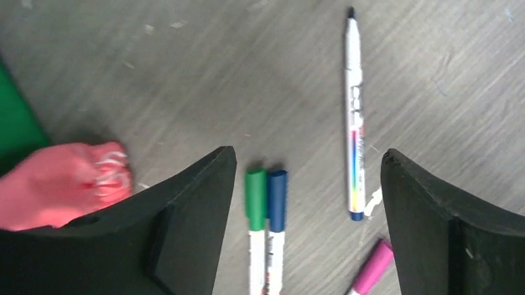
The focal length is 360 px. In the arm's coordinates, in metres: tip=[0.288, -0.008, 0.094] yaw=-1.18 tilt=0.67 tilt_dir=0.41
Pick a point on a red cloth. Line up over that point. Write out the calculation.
Red cloth: at (71, 179)
Going straight down, the gripper lands at: (309, 115)
Error right in the image ≈ -0.122 m
Error up in the image ≈ -0.023 m
Image right, in the arm's axes = (cos(yaw), sin(yaw)) = (cos(-1.18), sin(-1.18)) = (0.381, -0.925)
Image up, in the arm's axes = (-sin(yaw), cos(yaw)) = (0.925, 0.381)
Move = error right × image right + error up × image up = -0.122 × (0.381, -0.925) + (-0.023) × (0.925, 0.381) = (-0.068, 0.104) m
Target = tip + move = (0.288, -0.008) + (-0.068, 0.104) = (0.220, 0.096) m
Distance to move = √((-0.068)² + 0.104²) = 0.124 m
Lined up before moving (within 0.02 m)? 0.124 ≥ 0.02, so no
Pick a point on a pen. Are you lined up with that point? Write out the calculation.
Pen: at (352, 74)
Going straight down, the gripper lands at: (309, 115)
Error right in the image ≈ 0.026 m
Error up in the image ≈ 0.027 m
Image right, in the arm's axes = (cos(yaw), sin(yaw)) = (cos(-1.18), sin(-1.18)) = (0.381, -0.925)
Image up, in the arm's axes = (-sin(yaw), cos(yaw)) = (0.925, 0.381)
Move = error right × image right + error up × image up = 0.026 × (0.381, -0.925) + 0.027 × (0.925, 0.381) = (0.035, -0.014) m
Target = tip + move = (0.288, -0.008) + (0.035, -0.014) = (0.323, -0.022) m
Distance to move = √(0.035² + (-0.014)²) = 0.038 m
Lined up (within 0.02 m)? 0.038 ≥ 0.02, so no
